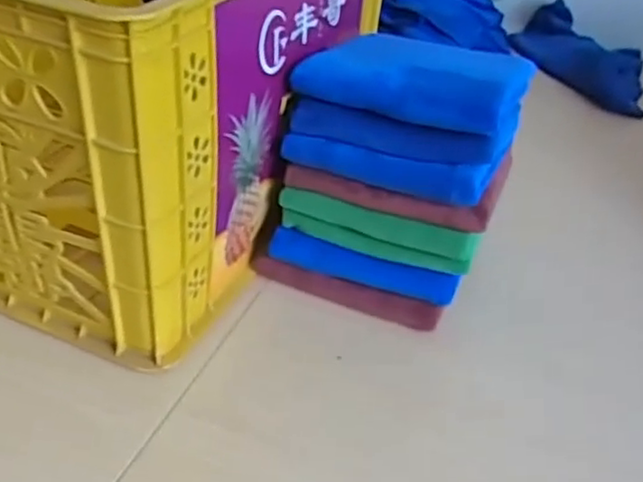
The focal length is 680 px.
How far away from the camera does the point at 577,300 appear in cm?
65.8

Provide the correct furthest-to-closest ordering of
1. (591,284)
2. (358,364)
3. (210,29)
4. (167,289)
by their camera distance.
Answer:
(591,284) → (358,364) → (167,289) → (210,29)

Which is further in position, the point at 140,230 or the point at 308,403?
the point at 308,403

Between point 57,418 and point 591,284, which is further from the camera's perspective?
point 591,284

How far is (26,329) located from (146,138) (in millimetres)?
259

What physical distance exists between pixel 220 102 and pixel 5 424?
0.308 meters

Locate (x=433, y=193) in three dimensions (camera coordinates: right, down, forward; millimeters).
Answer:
(89, -37, 535)

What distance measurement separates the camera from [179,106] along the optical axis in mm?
437

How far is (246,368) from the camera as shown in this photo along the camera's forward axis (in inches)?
21.66

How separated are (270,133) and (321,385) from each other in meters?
0.214

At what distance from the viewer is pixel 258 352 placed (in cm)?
56.1

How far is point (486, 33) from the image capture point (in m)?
1.256

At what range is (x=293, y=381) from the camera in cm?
55.1

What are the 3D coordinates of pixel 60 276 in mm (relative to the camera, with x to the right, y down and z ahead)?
(-204, 28, 530)

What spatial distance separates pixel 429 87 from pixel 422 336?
0.208 meters

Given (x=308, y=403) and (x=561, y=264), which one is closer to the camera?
(x=308, y=403)

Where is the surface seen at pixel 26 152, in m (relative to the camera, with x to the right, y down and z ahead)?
(-0.202, -0.060, 0.464)

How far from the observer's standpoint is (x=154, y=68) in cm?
40.4

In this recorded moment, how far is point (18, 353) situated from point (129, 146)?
0.257 m

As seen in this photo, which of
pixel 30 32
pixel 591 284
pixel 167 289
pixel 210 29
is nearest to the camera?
pixel 30 32

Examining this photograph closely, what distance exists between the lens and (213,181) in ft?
1.671

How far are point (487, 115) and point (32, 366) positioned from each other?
420 mm

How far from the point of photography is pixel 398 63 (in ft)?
1.861
